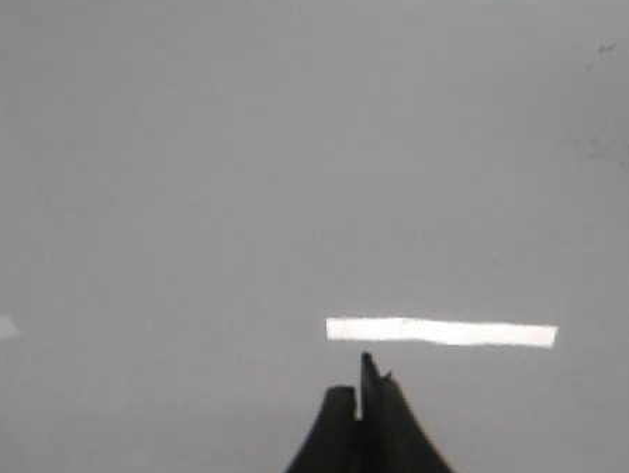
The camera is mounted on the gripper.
- What's the as-the-crow-flies distance from pixel <118, 445> to pixel <555, 135> (centimetres)?
= 27.3
- the depth at pixel <442, 368> (centimetres)?
= 33.8
- Report the depth value at pixel <178, 345>. I need it in centimetres.
= 35.9
- What's the distance to pixel <555, 135> from the camera position (centimetres)?
= 35.2
- Based on this photo, what's the distance between pixel <178, 345> and pixel <123, 206> (centimetres)?
= 8.1
- Is it more than 30 centimetres from the camera to pixel <414, 47>? (yes/no)
= yes
- How far does the camera sit from pixel <118, 445> (centimetres)?
= 35.4
